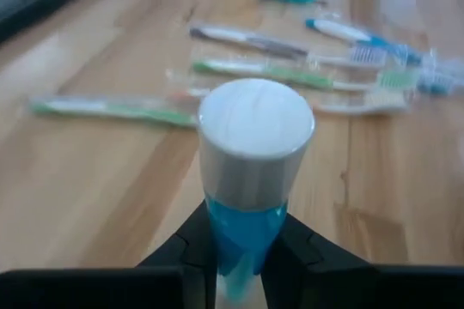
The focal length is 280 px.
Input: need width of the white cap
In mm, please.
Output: 19 mm
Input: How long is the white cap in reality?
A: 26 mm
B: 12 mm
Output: A: 26 mm
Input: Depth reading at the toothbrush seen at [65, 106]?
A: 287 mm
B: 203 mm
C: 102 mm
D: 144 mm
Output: B: 203 mm
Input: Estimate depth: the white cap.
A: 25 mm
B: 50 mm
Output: B: 50 mm
